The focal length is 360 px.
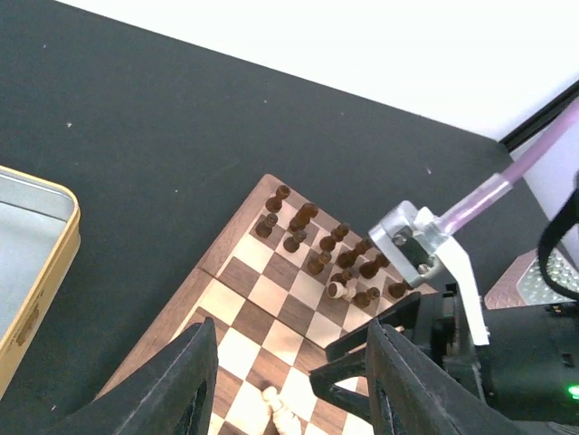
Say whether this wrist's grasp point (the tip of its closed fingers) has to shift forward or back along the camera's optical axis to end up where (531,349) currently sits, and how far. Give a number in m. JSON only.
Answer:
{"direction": "forward", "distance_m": 0.074}

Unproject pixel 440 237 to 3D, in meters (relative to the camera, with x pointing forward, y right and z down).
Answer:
(0.176, 0.074, 0.009)

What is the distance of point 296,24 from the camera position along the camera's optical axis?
0.54 m

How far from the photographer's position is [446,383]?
6.1cm

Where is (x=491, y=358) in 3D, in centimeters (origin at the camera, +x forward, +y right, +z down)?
(17.5, 10.0, 6.9)

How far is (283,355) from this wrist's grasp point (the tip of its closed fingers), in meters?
0.21

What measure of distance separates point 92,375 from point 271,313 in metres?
0.14

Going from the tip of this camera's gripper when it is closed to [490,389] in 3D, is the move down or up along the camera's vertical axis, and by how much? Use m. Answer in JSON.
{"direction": "down", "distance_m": 0.050}

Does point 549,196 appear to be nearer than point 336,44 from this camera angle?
No

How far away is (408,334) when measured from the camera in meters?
0.21

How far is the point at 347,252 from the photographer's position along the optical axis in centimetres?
36.8

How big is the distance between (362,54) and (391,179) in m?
0.23

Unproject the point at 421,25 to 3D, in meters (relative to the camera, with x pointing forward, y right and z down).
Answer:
(0.565, 0.209, -0.311)

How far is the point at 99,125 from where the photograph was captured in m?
0.36

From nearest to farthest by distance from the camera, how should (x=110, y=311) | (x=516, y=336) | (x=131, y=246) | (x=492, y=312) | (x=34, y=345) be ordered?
(x=516, y=336)
(x=492, y=312)
(x=34, y=345)
(x=110, y=311)
(x=131, y=246)

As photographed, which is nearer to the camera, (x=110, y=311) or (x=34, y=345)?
(x=34, y=345)

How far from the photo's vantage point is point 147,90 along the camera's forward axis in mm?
415

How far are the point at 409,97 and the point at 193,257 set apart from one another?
0.56 metres

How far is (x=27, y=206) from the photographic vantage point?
0.28 meters

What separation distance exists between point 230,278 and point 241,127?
0.728 feet

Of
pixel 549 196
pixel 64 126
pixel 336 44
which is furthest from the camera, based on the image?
pixel 549 196

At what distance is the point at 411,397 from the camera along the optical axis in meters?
0.06

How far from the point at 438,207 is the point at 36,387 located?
52.8 centimetres

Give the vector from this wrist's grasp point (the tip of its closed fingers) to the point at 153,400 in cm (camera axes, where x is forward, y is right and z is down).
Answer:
(-3.9, -2.3, -0.4)

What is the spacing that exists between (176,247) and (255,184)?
12.5cm

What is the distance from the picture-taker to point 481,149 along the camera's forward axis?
743 mm

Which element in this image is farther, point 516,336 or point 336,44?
point 336,44
